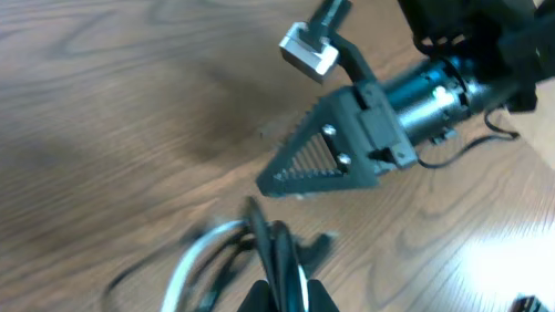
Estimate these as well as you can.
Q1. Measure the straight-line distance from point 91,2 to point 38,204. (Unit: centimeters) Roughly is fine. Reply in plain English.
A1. Around 28cm, point to point.

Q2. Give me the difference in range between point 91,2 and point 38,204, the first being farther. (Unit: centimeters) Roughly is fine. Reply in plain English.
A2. Depth difference is 14cm.

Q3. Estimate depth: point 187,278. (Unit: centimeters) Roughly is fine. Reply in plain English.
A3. The camera is 36cm from point 187,278.

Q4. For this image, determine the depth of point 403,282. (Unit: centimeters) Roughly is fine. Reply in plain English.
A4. Roughly 46cm from the viewpoint.

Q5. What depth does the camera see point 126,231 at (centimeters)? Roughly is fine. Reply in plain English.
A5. Depth: 35cm.

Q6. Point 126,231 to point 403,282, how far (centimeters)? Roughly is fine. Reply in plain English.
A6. 34cm

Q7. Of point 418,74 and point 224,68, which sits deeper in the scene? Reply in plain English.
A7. Point 224,68 is further.

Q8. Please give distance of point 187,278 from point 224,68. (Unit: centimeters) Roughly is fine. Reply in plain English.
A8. They're about 29cm apart.

